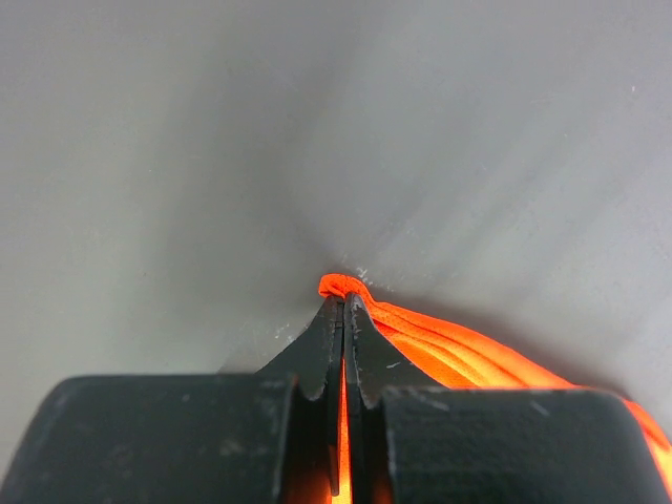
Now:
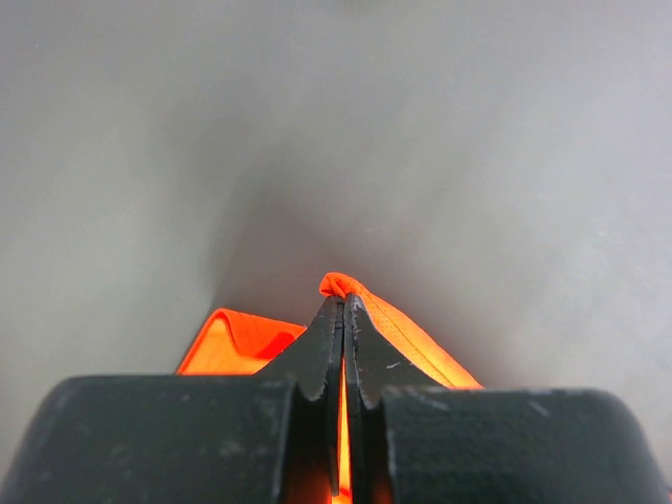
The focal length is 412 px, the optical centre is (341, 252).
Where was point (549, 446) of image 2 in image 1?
on the gripper
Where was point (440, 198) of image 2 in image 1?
[570, 230]
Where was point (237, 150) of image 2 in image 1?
[263, 149]
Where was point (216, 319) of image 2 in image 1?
hidden
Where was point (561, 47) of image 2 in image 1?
out of view
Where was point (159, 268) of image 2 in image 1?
[139, 323]
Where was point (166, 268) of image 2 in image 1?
[150, 323]
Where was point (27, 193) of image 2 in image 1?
out of view
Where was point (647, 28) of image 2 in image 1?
out of view
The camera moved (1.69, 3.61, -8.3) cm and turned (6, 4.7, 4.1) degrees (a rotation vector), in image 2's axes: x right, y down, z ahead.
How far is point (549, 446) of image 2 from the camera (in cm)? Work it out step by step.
In image 1: it moves with the camera, so can't triangulate
Estimated depth ≈ 3.0 cm
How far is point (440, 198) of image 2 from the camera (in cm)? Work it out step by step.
In image 1: (570, 230)
Lens distortion: small
With the camera's turn undone = (570, 230) rotated by (-6, -4.7, -4.1) degrees = (527, 259)
Shift in x = 527 − 440 = 87 px
Pixels from centre = 527 − 341 = 186 px
Depth = (focal length × move right − pixels from centre × move ahead) / shift = (412 × 1.69 − 186 × (-8.3)) / 87 = (696.28 − (-1543.8)) / 87 = 2240.08 / 87 = 25.7 cm
